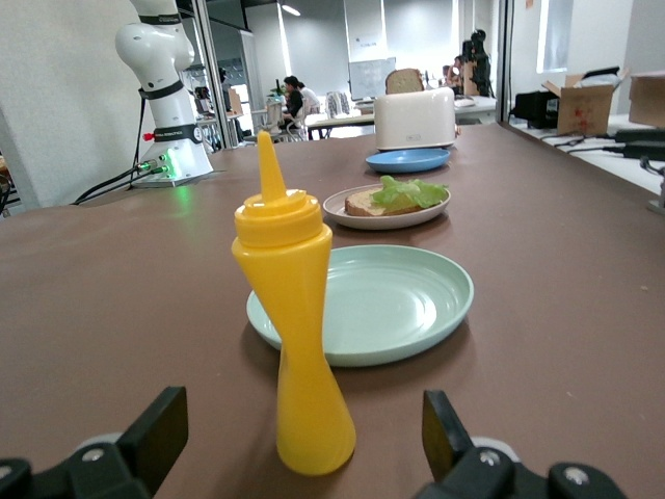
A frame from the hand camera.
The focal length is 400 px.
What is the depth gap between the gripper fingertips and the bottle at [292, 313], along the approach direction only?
Around 1.4 centimeters

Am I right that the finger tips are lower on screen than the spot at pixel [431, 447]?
No

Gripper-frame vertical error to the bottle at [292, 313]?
3.1 centimeters up

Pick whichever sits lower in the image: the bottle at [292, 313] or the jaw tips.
The jaw tips

